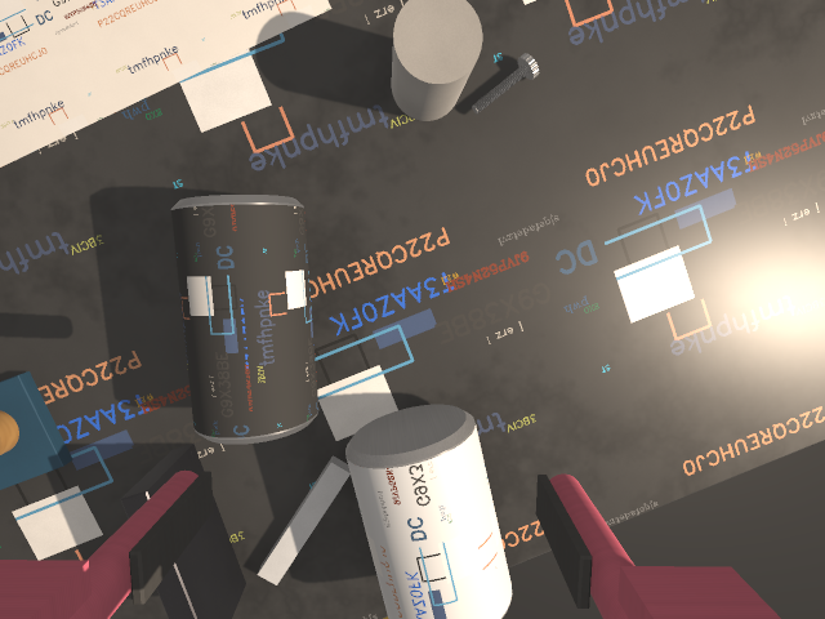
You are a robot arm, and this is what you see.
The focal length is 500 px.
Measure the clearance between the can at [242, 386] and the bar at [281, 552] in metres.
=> 0.038 meters
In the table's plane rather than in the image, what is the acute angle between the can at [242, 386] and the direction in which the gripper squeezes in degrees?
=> 87 degrees
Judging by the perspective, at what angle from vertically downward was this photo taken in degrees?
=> 8 degrees
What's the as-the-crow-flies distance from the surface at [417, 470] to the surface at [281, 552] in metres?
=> 0.132 meters
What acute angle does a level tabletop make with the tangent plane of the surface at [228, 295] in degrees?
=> 0 degrees
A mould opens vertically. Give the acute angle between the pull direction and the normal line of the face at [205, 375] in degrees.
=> 29 degrees
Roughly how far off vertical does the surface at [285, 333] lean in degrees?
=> 45 degrees
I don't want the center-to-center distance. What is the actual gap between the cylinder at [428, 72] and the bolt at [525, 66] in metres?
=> 0.009 meters
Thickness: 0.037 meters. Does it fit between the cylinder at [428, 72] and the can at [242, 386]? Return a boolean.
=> true
